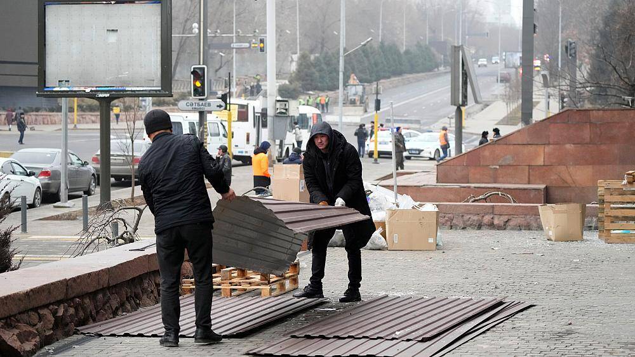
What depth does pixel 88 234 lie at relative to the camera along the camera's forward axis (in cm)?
1148

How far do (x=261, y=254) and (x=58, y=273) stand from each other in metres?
1.72

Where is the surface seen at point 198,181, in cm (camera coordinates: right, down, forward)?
(-88, 2, 733)

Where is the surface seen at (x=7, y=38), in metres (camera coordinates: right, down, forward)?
(-9.86, -4.44, 31.53)

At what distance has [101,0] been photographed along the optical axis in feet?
46.4

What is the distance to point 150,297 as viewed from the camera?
9.47 m

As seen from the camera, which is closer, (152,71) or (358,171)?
(358,171)

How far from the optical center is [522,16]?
1040 inches

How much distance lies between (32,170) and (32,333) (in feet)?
65.2

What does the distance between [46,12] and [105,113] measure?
1.74 m

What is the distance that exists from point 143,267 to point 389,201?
782cm

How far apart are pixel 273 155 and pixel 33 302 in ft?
86.2

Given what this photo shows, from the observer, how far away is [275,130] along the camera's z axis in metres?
31.3

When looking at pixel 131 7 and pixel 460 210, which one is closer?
pixel 131 7

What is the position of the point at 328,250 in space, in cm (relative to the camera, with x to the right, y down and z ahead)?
(17, 108, 1495)

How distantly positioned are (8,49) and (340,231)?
2076 centimetres

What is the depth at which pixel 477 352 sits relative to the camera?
6.98 metres

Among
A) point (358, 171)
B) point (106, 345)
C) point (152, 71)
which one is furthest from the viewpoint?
point (152, 71)

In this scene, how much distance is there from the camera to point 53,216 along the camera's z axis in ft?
72.4

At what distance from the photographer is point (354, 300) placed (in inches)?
368

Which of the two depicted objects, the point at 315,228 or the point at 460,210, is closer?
the point at 315,228

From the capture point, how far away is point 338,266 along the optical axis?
12828 millimetres

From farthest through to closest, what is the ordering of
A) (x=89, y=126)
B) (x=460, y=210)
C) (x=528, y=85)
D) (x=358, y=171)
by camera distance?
(x=89, y=126)
(x=528, y=85)
(x=460, y=210)
(x=358, y=171)
